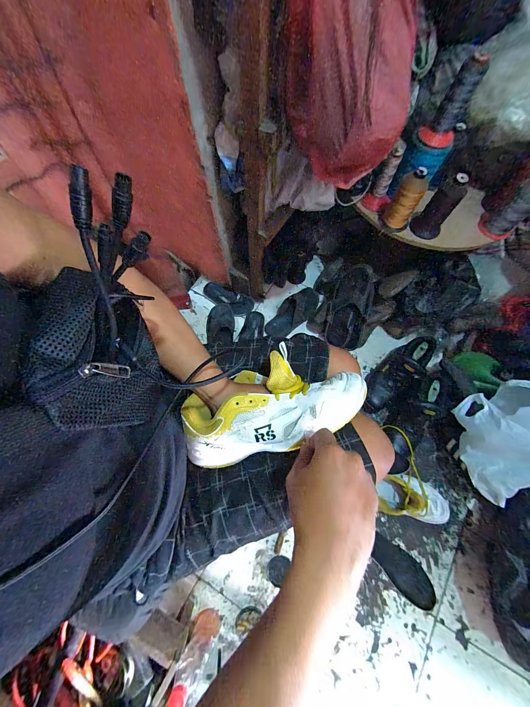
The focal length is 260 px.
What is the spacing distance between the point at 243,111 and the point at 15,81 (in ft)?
1.129

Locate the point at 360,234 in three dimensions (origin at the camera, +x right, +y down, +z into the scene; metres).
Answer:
(0.300, -0.374, 0.809)

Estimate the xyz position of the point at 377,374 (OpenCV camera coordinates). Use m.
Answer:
(0.386, 0.072, 0.878)

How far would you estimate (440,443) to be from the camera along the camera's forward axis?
2.669 feet

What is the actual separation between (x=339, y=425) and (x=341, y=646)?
0.760 metres

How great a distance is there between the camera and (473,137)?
2.072 ft

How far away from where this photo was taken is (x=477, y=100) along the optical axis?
608 millimetres

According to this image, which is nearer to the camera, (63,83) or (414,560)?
(63,83)

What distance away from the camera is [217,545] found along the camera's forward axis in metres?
0.362

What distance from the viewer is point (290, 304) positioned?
1.001 metres

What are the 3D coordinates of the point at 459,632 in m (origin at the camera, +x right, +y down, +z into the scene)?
(0.513, 0.737, 0.678)

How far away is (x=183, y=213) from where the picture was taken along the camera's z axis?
2.489 feet

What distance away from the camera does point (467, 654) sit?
663 mm

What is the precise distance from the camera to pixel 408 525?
0.768 meters

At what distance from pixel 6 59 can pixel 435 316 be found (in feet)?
3.544

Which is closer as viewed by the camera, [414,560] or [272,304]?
[414,560]

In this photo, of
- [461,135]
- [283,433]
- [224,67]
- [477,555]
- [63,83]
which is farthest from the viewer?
[477,555]

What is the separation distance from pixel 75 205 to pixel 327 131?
506 millimetres

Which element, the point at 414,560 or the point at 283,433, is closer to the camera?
the point at 283,433

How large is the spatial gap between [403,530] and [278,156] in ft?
3.412

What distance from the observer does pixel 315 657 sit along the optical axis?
661 millimetres

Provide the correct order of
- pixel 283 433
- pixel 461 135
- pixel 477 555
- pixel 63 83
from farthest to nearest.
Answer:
pixel 477 555, pixel 461 135, pixel 63 83, pixel 283 433

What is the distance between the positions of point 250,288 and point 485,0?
916 mm
